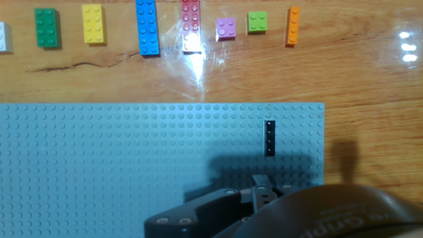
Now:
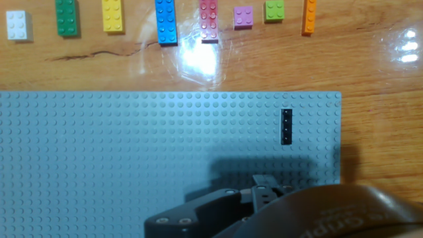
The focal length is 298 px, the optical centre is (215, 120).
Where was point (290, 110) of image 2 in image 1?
[273, 122]
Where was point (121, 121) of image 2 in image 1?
[103, 133]
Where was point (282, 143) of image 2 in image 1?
[265, 155]
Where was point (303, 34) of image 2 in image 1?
[286, 45]
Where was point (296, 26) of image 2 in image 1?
[279, 37]
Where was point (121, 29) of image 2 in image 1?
[102, 40]
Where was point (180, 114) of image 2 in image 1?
[163, 126]
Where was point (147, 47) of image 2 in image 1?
[129, 59]
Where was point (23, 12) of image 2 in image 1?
[2, 23]
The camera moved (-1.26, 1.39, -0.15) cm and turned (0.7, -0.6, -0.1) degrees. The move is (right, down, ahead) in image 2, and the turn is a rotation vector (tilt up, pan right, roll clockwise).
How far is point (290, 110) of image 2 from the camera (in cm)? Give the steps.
Same point in image 1: (273, 122)
Lens distortion: small
Corrected for the turn = (273, 122) rotated by (-0.7, 0.6, 0.1) degrees = (276, 126)
Disparity in y = 126 − 110 = 16 px
Pixels from centre = 126 − 120 = 6 px
Depth = (focal length × move down − pixels from centre × move ahead) / disparity = (298 × 1.39 − 6 × (-0.15)) / 16 = (414.22 − (-0.9)) / 16 = 415.12 / 16 = 25.9 cm
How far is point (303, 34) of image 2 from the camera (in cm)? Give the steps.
Same point in image 1: (286, 45)
Lens distortion: small
Corrected for the turn = (286, 45) rotated by (-0.7, 0.6, 0.1) degrees = (289, 49)
Disparity in y = 49 − 34 = 15 px
Pixels from centre = 49 − 120 = -71 px
Depth = (focal length × move down − pixels from centre × move ahead) / disparity = (298 × 1.39 − (-71) × (-0.15)) / 15 = (414.22 − 10.65) / 15 = 403.57 / 15 = 26.9 cm
